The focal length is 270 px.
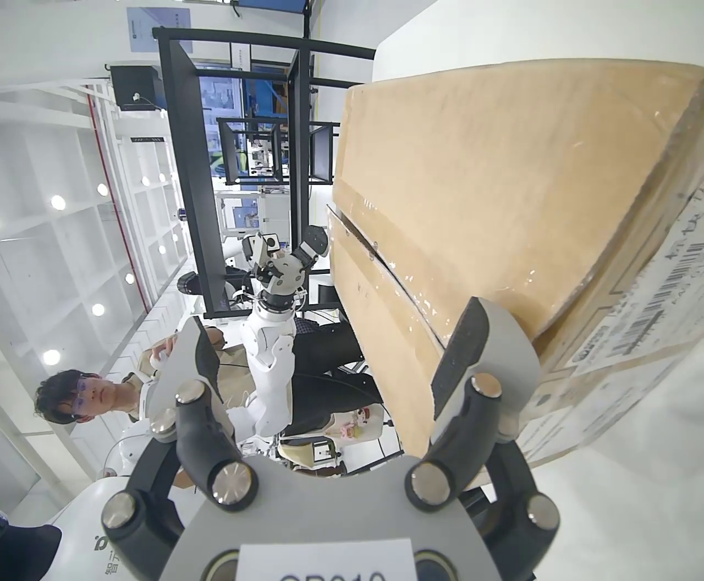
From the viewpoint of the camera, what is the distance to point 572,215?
0.237ft

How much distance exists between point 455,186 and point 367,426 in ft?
4.563

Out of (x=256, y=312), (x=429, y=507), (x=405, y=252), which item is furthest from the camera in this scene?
(x=256, y=312)

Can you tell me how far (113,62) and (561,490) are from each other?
4308 mm

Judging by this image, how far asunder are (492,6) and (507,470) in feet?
1.413

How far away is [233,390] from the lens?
0.905m

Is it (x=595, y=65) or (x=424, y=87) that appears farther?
(x=424, y=87)

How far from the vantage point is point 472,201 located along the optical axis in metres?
0.110

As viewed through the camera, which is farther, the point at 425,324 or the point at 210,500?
the point at 425,324

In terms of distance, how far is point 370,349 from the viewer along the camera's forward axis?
22.6cm

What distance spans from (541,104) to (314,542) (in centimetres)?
12.9

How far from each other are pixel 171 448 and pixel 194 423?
0.040ft

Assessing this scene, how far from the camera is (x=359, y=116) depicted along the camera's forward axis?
8.66 inches

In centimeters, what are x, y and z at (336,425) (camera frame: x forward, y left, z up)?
(126.5, 4.2, -66.0)

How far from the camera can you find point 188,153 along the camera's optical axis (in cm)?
71.0

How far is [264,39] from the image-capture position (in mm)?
599

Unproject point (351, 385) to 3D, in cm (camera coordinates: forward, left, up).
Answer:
(96.3, -1.9, -35.8)

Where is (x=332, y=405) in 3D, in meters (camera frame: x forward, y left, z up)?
(0.949, 0.047, -0.424)

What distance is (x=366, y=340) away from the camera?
237mm

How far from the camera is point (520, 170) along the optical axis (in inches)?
3.44

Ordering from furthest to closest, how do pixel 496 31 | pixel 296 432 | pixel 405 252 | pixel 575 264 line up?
pixel 296 432 > pixel 496 31 > pixel 405 252 > pixel 575 264

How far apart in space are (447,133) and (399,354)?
13.2 cm

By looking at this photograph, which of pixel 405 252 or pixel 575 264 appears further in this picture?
pixel 405 252
